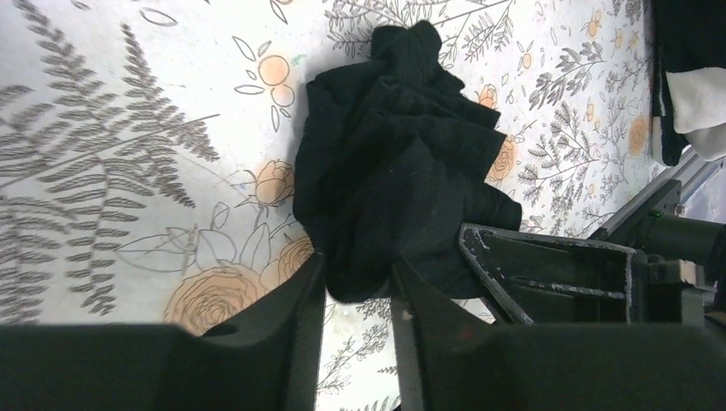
Does the spot at (609, 128) sit beyond the 10 cm mark from the camera?
yes
How far is the spot at (711, 245) located from the spot at (220, 168) (cm)? Number only.
42.0
Could you tell me how far apart the spot at (50, 248) and the spot at (510, 144) really are (cm)? Number only.
23.8
Please compare the spot at (220, 168) and the spot at (711, 245) and say which is nearer to the camera.
spot at (220, 168)
